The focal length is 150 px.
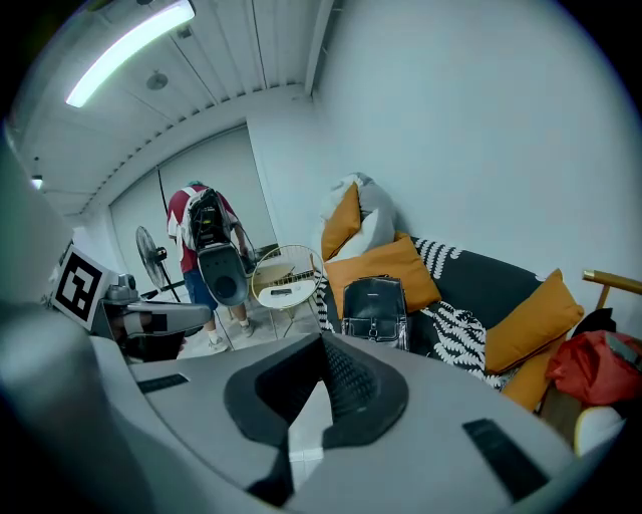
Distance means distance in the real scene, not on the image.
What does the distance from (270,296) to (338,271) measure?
19.96 inches

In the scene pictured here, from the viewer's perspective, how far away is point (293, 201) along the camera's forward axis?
1.934 meters

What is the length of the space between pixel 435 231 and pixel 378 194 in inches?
15.01

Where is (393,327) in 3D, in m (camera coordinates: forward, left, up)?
(0.473, -0.252, -0.247)

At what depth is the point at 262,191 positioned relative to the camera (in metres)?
1.883

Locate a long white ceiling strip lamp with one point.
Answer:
[131, 51]

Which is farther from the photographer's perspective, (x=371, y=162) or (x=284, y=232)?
(x=284, y=232)

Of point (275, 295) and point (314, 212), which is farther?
point (314, 212)

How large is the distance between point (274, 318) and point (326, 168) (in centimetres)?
197.1

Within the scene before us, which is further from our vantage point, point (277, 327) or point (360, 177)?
point (277, 327)

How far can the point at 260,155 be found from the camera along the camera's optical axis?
1722mm

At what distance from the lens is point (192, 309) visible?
13.5 cm

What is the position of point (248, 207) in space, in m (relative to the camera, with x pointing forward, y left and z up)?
(1.971, 1.045, 0.711)

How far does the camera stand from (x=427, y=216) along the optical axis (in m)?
0.736

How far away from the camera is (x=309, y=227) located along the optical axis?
204.4 cm

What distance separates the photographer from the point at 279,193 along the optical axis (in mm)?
1886

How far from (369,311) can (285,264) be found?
124.4 cm

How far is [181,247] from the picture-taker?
33.28 inches
